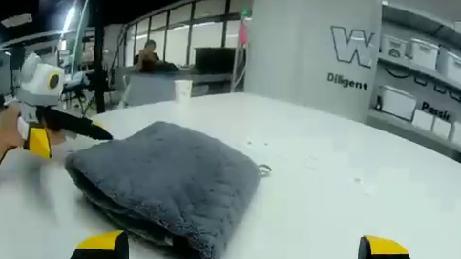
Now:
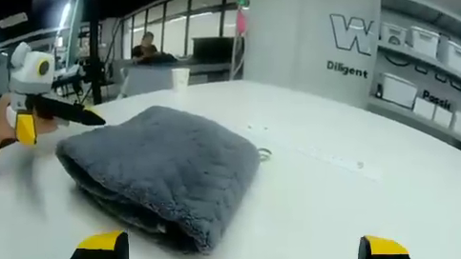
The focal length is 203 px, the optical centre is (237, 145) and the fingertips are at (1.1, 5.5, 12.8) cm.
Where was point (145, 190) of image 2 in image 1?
[156, 207]
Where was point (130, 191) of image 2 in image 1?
[141, 208]
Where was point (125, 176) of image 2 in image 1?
[136, 193]
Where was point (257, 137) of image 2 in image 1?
[257, 153]
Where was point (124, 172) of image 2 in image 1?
[134, 189]
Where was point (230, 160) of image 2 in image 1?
[233, 178]
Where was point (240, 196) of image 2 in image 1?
[241, 212]
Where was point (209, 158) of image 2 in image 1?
[213, 177]
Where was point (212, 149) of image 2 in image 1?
[216, 167]
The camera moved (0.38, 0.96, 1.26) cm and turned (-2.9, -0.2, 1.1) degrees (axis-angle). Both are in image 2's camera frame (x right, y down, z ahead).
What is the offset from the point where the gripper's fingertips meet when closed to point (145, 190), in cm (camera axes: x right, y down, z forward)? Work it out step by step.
In image 1: (156, 207)
Lens distortion: large, but it has little effect on this depth
Corrected for the turn = (156, 207) rotated by (2.9, 0.2, -1.1) degrees = (159, 197)
Disparity in x = 159 - 145 = 14 px
Pixels from centre = 159 - 237 = -78 px
Depth = (focal length * move right - pixels from centre * move ahead) / disparity = (203 * 0.38 - (-78) * 1.26) / 14 = (77.14 - (-98.28)) / 14 = 175.42 / 14 = 12.5 cm
Right of the camera: about -6.2 cm
Down from the camera: about 3.1 cm
Offset = (right, down, depth) - fingertips = (-6.2, 3.1, 12.5) - (1.1, 5.5, 12.8) = (-7.3, -2.4, -0.3) cm
Between the fingers? no
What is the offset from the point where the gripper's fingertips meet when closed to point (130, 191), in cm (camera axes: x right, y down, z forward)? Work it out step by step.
In image 1: (141, 208)
Lens distortion: too large to triangulate
Depth: about 13.4 cm
Right of the camera: about -8.0 cm
Down from the camera: about 3.5 cm
Offset = (right, down, depth) - fingertips = (-8.0, 3.5, 13.4) - (1.1, 5.5, 12.8) = (-9.1, -2.0, 0.6) cm
Between the fingers? no
